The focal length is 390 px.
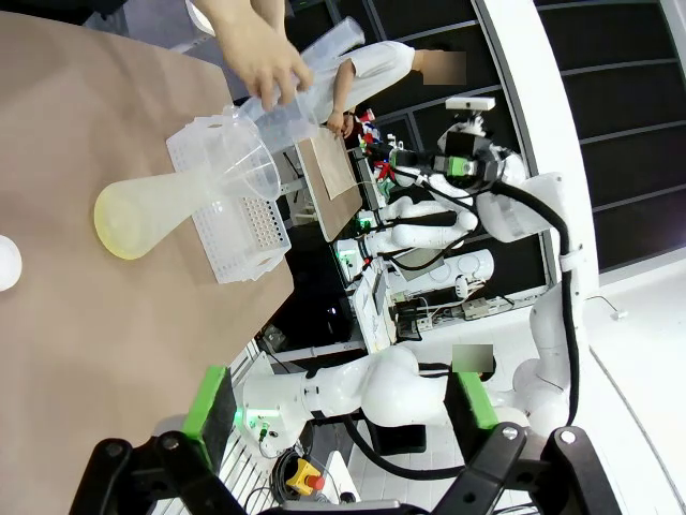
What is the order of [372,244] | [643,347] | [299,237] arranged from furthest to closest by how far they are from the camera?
[643,347], [299,237], [372,244]

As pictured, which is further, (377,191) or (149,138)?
(377,191)

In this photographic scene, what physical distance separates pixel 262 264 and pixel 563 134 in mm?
4614

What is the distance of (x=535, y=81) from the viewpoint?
3.870 metres

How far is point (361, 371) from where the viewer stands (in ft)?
2.692

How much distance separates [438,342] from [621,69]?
14.018 ft

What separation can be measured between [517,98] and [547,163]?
0.874 m

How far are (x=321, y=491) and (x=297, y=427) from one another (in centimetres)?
25.9

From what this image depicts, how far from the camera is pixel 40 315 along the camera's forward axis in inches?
12.10

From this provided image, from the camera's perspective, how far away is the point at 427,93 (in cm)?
453.7

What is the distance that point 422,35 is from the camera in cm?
433.0

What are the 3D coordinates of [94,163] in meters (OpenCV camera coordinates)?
(-0.322, -0.131, 0.423)

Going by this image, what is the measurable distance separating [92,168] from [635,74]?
18.130ft

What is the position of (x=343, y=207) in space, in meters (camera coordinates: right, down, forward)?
(0.011, -0.333, 2.267)

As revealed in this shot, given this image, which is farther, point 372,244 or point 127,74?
point 372,244

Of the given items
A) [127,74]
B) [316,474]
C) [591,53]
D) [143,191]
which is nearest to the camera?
[143,191]

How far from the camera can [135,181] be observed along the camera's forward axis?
1.473 feet

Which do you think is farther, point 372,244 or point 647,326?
point 647,326

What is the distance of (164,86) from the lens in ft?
1.994

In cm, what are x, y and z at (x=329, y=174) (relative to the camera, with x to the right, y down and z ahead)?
(-6.8, -50.1, 212.2)

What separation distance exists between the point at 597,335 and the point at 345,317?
2.693 meters

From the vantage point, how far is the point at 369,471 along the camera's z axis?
9.304 ft

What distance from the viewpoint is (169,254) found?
0.546m
